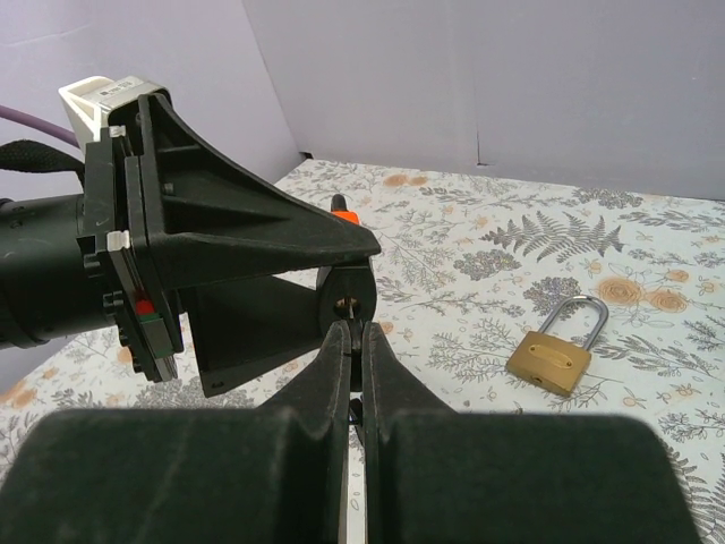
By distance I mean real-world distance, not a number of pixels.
Work out how far pixel column 192, row 518 is from pixel column 386, row 91. A rough figure will do.
~29 inches
The keyhole near column 352, row 304 is how far from pixel column 583, row 314? A rough figure will do.
It comes to 13 inches.
Does pixel column 583, row 314 lie beyond 13 inches of the camera? Answer yes or no.
yes
If you measured from the camera, would pixel column 273, row 53 or pixel column 272, row 241 be closer?
Pixel column 272, row 241 is closer.
